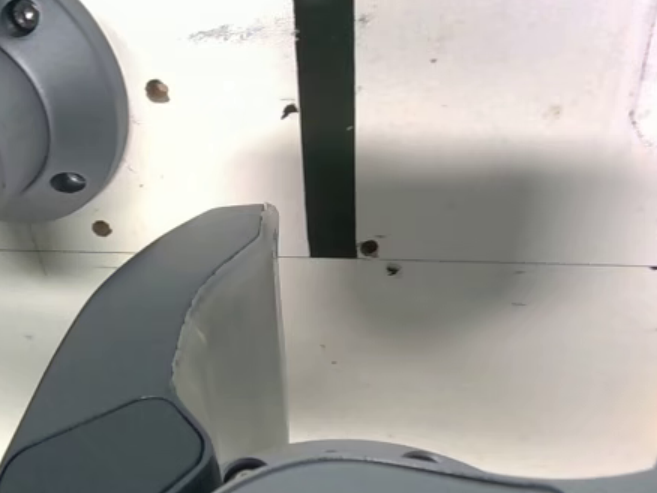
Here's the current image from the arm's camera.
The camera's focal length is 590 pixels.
The black strip at (330, 84) sits 8.2 in from the camera.
The actual distance between the surface at (381, 176) and the black strip at (330, 84) is close to 1.6 in.
The range from the camera to the surface at (80, 119) is 8.0 in.
With the surface at (611, 180) set to zero depth, the surface at (540, 315) sits at 1.4 in.
Of the surface at (476, 409) and the surface at (381, 176), the one with the larger depth is the surface at (476, 409).
The depth of the surface at (345, 277) is 10.0 in.
From where the picture was taken, the surface at (539, 247) is about 9.5 in away.
